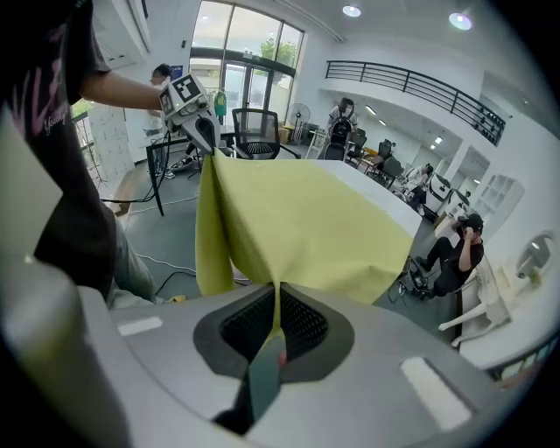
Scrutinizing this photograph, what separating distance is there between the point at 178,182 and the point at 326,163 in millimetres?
2009

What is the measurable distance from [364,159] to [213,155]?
3.962m

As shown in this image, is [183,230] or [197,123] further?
[183,230]

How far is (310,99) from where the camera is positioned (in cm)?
405.8

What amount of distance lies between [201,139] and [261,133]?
1.159 metres

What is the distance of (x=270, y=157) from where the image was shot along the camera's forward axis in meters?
1.404

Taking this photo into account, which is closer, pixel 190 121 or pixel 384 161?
pixel 190 121

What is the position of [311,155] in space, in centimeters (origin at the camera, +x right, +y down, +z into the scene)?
(74.0, -144.4, 283.5)

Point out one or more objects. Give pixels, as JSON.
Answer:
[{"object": "tablecloth", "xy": [306, 228]}]

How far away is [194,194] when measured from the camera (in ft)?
4.930

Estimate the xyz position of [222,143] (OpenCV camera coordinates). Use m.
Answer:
(-0.862, -1.138, 1.763)

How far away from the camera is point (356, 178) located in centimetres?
72.5

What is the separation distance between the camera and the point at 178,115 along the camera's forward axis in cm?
20.6

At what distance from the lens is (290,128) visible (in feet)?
14.376

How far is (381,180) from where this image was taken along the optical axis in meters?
3.366

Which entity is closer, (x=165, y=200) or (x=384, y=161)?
(x=165, y=200)

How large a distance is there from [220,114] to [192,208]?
3211 millimetres

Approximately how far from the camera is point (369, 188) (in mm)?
658
